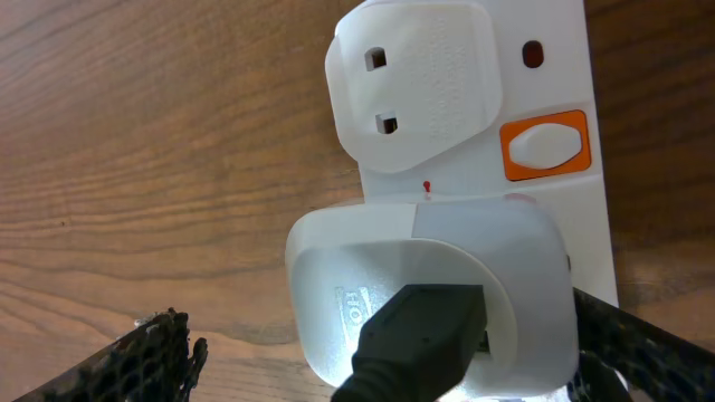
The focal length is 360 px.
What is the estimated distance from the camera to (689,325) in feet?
0.354

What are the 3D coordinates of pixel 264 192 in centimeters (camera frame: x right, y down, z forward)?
(-4.1, -0.3, 16.6)

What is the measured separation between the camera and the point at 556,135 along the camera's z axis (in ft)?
0.299

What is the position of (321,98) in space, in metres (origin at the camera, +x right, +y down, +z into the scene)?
(-0.013, -0.040, 0.146)

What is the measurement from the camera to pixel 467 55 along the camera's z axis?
91 mm

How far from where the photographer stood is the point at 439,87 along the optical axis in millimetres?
96

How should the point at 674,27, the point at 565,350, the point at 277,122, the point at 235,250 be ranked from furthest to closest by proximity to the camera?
the point at 235,250
the point at 277,122
the point at 674,27
the point at 565,350

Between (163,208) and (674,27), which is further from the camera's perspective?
(163,208)

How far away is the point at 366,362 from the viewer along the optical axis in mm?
49

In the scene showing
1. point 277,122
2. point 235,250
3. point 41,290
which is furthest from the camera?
point 41,290

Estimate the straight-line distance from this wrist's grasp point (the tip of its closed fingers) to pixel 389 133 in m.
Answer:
0.056

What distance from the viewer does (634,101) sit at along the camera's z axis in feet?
0.335

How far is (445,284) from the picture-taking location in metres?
0.073

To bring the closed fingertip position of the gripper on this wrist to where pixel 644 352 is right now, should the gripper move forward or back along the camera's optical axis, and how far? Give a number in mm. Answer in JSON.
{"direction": "back", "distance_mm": 33}

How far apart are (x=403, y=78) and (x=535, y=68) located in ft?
0.109

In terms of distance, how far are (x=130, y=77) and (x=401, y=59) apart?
0.163m

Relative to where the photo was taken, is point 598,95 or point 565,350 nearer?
point 565,350

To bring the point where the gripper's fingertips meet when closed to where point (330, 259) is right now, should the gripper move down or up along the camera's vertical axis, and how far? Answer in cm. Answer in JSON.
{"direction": "up", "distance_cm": 2.0}

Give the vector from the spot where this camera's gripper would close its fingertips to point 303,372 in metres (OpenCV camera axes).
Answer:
(-0.024, 0.049, 0.080)

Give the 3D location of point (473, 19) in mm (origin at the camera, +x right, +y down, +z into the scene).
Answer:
(30, -45, 90)

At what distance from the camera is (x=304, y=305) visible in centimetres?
9.5

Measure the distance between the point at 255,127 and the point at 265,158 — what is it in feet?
0.046

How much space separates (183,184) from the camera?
0.187m

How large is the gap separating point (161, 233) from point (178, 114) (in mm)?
68

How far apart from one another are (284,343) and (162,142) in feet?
0.396

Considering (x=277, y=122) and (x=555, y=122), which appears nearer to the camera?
(x=555, y=122)

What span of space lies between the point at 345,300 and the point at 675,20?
0.114 meters
